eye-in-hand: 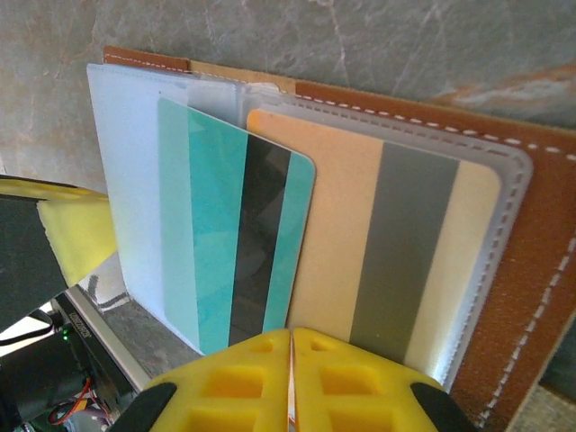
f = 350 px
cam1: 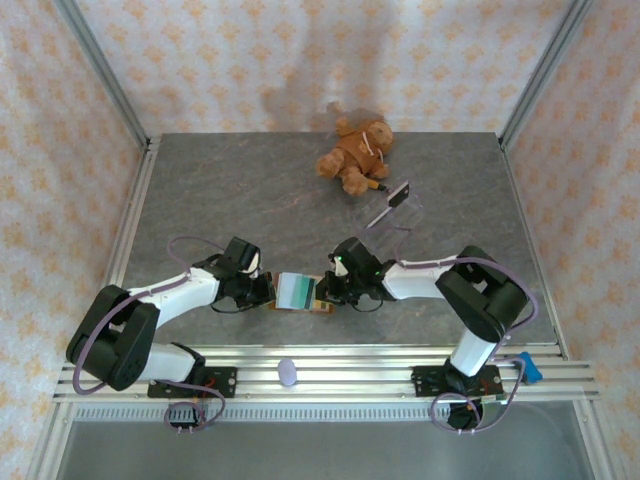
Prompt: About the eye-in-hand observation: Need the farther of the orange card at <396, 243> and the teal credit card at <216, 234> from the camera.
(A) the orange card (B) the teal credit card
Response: B

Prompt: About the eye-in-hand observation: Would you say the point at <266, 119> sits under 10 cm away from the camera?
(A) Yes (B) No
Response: A

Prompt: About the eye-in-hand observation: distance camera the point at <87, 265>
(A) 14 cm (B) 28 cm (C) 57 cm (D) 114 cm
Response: A

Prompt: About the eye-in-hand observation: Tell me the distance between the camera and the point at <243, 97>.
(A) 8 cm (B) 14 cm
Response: A

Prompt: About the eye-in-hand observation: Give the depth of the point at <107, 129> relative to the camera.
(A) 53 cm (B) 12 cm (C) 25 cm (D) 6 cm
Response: B

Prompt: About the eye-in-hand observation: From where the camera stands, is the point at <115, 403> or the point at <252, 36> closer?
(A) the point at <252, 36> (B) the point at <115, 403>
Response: A

